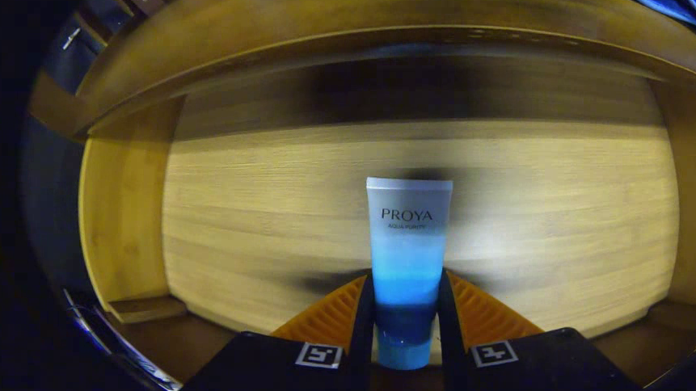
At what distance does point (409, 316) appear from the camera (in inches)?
4.56

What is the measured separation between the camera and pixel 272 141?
0.177 metres

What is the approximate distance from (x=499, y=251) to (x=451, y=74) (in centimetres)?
12.5

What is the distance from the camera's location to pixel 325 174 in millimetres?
162

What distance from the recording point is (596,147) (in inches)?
4.28

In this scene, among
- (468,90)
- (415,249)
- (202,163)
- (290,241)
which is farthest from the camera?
(202,163)

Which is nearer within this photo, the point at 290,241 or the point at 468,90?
the point at 468,90

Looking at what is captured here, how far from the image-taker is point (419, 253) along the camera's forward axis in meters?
0.108

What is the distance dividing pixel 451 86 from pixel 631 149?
141mm

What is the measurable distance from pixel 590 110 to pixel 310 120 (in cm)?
18.8

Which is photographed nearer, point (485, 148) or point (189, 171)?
point (485, 148)

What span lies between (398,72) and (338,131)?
0.057m

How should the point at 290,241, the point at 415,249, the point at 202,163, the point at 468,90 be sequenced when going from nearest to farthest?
the point at 415,249 < the point at 468,90 < the point at 290,241 < the point at 202,163

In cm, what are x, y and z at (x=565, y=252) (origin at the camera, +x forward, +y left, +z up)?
(11.5, -12.5, -4.4)

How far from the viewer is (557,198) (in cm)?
11.8

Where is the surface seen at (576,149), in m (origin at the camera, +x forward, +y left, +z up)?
(0.114, -0.137, 0.030)

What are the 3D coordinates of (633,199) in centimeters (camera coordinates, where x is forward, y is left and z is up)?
(9.7, -18.4, -1.0)

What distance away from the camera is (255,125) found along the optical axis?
182 millimetres

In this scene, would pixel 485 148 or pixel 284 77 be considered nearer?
pixel 485 148

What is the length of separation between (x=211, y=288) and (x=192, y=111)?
18.1 cm

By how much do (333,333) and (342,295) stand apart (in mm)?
33

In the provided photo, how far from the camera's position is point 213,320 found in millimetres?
199

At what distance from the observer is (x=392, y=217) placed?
0.105 meters
